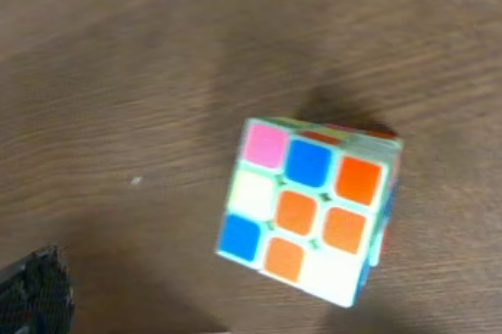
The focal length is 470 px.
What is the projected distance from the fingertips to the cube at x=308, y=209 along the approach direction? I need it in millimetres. 68 mm.
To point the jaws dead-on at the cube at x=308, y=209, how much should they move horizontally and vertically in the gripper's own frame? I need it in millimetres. Right by 4 mm, down by 37 mm.
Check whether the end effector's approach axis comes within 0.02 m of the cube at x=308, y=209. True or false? False.
